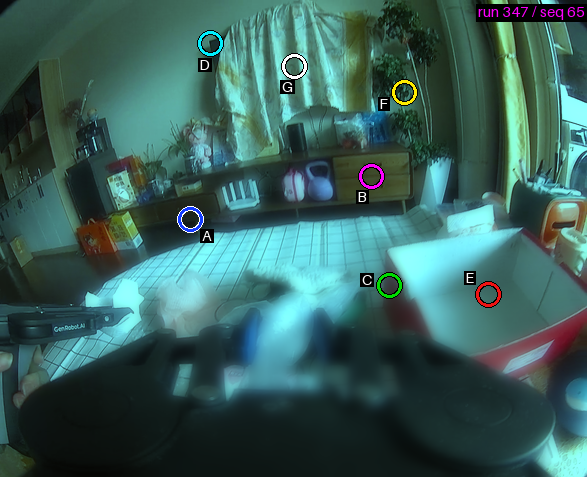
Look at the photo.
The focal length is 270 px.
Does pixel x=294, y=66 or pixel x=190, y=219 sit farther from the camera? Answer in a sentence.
Pixel x=190, y=219 is the farther one.
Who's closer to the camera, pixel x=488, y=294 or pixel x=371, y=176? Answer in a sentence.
The closer one is pixel x=488, y=294.
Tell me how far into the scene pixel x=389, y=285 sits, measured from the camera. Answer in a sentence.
I'd say 0.37 m.
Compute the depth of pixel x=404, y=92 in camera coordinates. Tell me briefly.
Around 1.38 m.
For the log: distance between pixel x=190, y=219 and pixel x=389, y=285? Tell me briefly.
Around 1.84 m.
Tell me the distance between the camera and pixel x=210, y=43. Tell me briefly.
1.51 m from the camera.
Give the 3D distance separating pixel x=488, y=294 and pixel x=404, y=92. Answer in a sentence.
The distance is about 1.52 m.
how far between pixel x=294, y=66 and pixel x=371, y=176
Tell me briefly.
About 0.89 m, straight-line.
